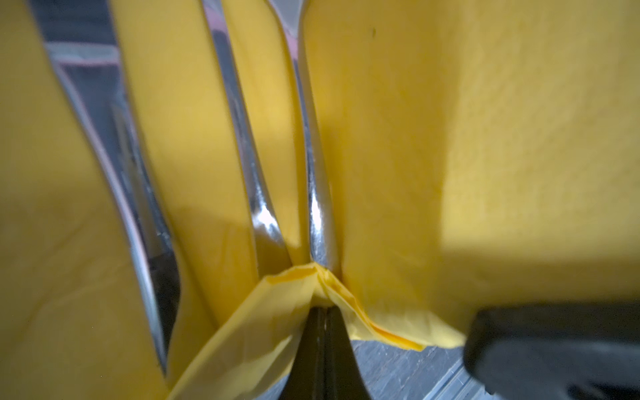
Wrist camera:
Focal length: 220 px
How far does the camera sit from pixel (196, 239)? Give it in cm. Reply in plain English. Pixel (196, 239) has a depth from the camera of 6.8 cm.
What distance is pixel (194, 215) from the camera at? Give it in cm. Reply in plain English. The camera sees pixel (194, 215) at a depth of 6.6 cm.
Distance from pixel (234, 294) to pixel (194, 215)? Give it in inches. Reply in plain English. Measured point to point, pixel (194, 215) and pixel (234, 294) are 1.2 in apart.
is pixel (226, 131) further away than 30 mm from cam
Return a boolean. True
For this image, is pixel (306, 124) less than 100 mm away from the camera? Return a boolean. True
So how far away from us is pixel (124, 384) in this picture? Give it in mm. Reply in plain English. The camera sees pixel (124, 384) at a depth of 65 mm.
